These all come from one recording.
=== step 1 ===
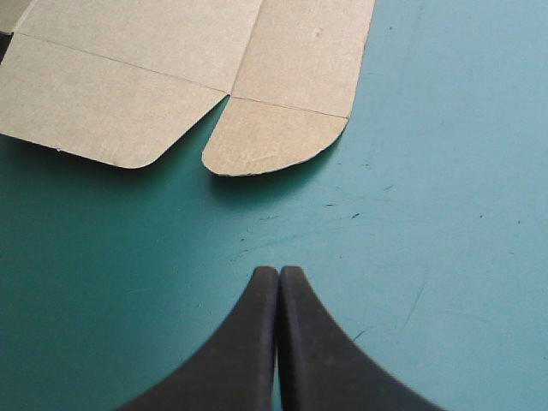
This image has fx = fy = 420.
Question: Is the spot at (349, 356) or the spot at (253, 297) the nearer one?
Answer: the spot at (349, 356)

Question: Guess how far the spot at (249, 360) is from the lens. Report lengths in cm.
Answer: 7.4 cm

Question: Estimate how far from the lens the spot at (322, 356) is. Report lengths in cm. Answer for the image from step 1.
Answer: 7.5 cm

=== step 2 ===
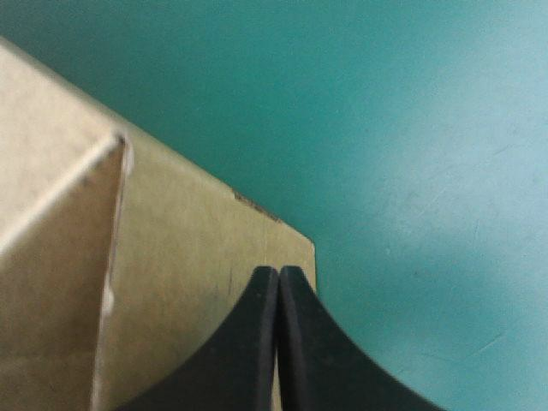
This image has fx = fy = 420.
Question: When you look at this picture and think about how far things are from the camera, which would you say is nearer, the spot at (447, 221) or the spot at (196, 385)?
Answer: the spot at (196, 385)

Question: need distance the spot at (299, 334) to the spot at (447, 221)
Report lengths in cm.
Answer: 17.6 cm

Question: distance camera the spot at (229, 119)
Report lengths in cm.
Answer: 30.2 cm

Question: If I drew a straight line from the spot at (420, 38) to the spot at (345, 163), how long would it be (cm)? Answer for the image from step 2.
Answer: 8.7 cm

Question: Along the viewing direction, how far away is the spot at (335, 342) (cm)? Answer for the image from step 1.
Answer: 8.1 cm

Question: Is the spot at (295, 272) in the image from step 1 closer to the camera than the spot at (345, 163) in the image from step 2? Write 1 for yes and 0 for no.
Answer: 1

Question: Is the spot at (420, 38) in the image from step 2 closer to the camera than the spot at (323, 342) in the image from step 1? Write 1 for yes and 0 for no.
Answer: 0

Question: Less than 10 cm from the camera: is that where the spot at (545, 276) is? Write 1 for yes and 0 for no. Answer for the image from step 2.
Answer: 0

